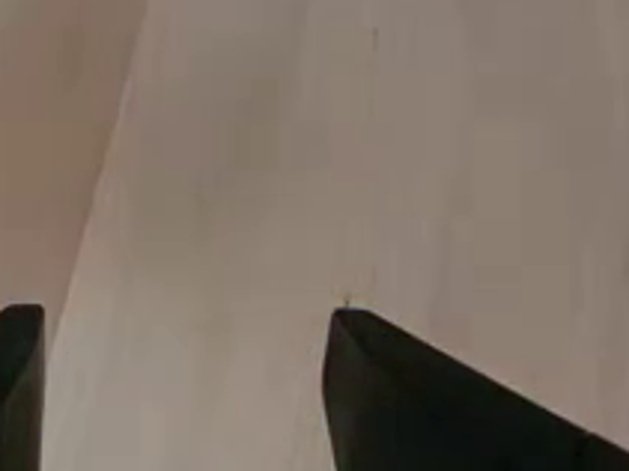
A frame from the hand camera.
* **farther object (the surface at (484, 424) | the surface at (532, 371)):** surface at (532, 371)
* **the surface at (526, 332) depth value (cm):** 26.2
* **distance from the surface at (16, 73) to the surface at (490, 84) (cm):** 13.9
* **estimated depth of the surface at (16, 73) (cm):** 28.4
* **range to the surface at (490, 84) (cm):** 28.6
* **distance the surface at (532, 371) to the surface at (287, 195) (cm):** 7.6
